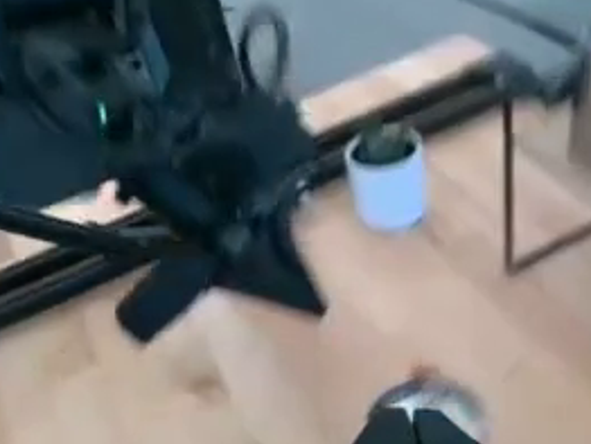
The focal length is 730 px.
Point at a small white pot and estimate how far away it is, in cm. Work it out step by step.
Pixel: (386, 185)
Endpoints: (350, 186), (424, 179)
Apparent span = √((424 - 350)² + (186 - 179)²) = 74 px
Actual span ≈ 7.3 cm
Distance = focal length × actual span / apparent span = 730 × 7.3 / 74 = 72.0 cm
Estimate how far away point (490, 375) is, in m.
0.594
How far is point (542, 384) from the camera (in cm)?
58.0
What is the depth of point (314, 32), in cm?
306.4
